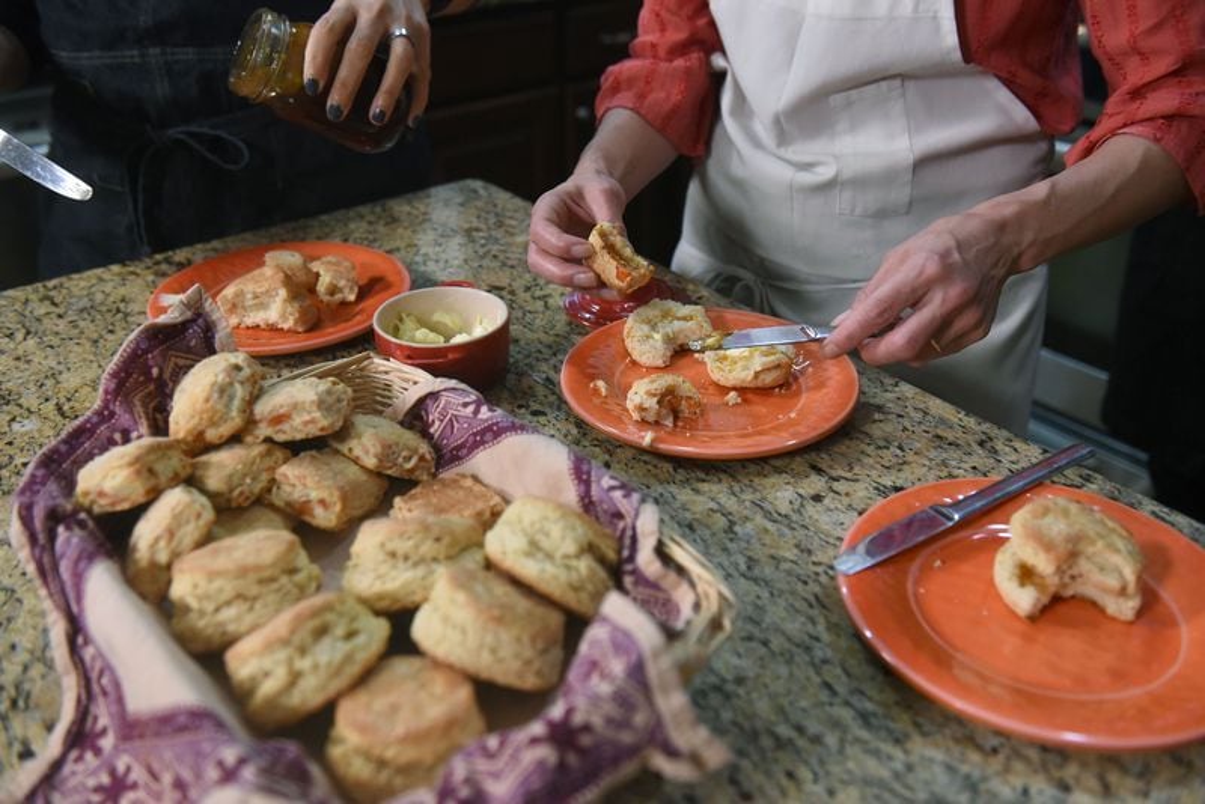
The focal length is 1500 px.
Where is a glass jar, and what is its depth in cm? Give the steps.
Position in the image: (286, 91)
Opposite edges: (238, 41), (396, 140)
Size in the image = √((396 − 238)² + (140 − 41)²) = 186 px
Physical size ≈ 13.4 cm
Distance from the camera = focal length × physical size ÷ size in the image = 1500 × 13.4 ÷ 186 = 108.1 cm
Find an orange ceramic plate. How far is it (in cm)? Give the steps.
Position in the image: (717, 420)
Opposite edges: (561, 387), (853, 408)
Size in the image = √((853 − 561)² + (408 − 387)²) = 293 px
Physical size ≈ 19.1 cm
Distance from the camera = focal length × physical size ÷ size in the image = 1500 × 19.1 ÷ 293 = 97.8 cm
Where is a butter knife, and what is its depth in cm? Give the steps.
Position in the image: (951, 514)
Opposite edges: (833, 565), (1089, 447)
Size in the image = √((1089 − 833)² + (565 − 447)²) = 282 px
Physical size ≈ 15.7 cm
Distance from the camera = focal length × physical size ÷ size in the image = 1500 × 15.7 ÷ 282 = 83.5 cm
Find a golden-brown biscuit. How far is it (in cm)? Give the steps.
Position in the image: (305, 658)
Opposite edges: (238, 697), (375, 615)
Size in the image = √((375 − 238)² + (697 − 615)²) = 160 px
Physical size ≈ 7.5 cm
Distance from the camera = focal length × physical size ÷ size in the image = 1500 × 7.5 ÷ 160 = 70.3 cm
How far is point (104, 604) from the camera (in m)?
0.713
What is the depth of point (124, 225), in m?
1.316
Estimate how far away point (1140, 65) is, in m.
0.998
